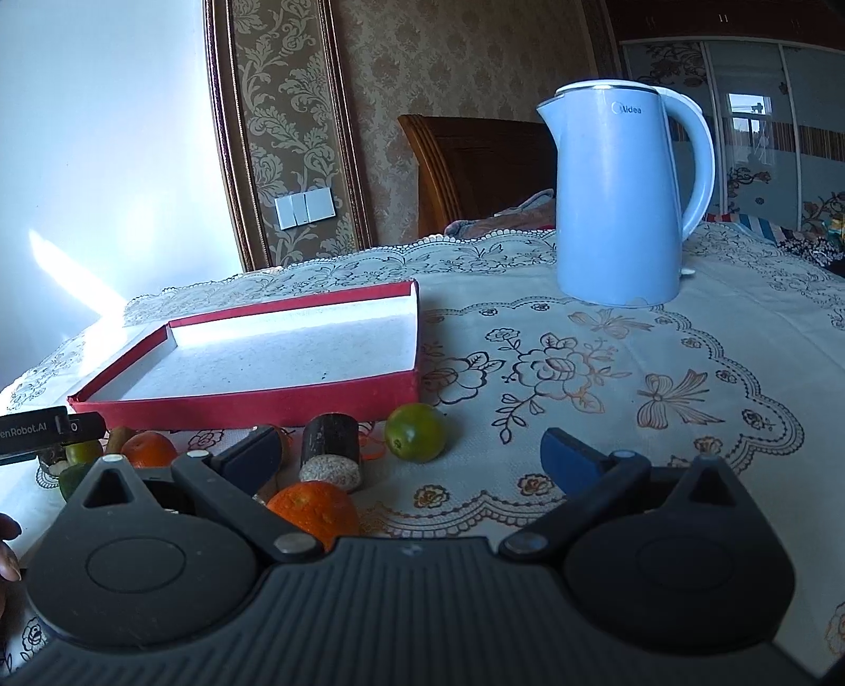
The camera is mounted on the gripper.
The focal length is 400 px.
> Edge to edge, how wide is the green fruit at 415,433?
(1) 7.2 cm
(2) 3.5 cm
2
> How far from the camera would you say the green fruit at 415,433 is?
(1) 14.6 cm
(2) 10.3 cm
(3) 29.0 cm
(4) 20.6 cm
4
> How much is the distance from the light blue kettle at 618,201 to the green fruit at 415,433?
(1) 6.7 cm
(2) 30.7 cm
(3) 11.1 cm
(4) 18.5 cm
2
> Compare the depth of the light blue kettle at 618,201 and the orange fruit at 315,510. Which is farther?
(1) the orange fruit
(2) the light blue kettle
2
